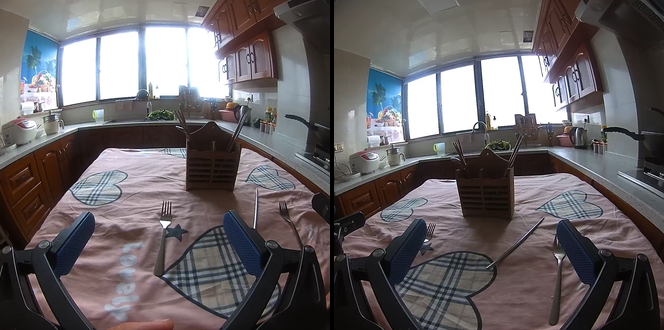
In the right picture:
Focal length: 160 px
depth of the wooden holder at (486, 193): 40 cm
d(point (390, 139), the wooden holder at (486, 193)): 227 cm
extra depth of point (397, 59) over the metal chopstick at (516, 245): 119 cm
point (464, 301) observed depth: 16 cm
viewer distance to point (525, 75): 208 cm
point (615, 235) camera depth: 24 cm
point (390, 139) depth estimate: 194 cm
